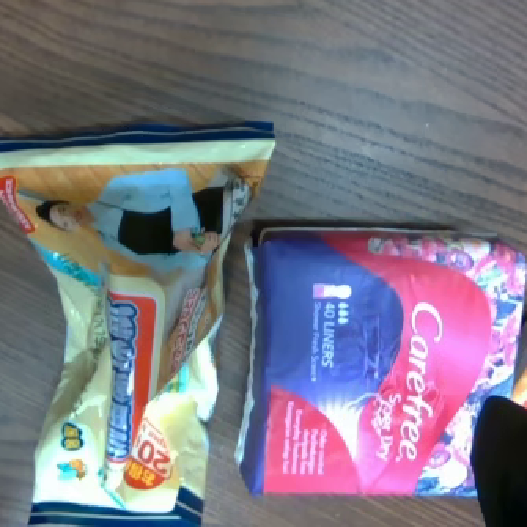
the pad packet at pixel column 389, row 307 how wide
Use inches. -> 4.7 inches.
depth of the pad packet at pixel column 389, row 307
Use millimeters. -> 227 millimeters.
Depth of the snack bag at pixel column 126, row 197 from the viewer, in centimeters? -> 21.9 centimeters.
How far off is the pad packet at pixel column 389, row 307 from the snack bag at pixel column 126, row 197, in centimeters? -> 12.5 centimeters.
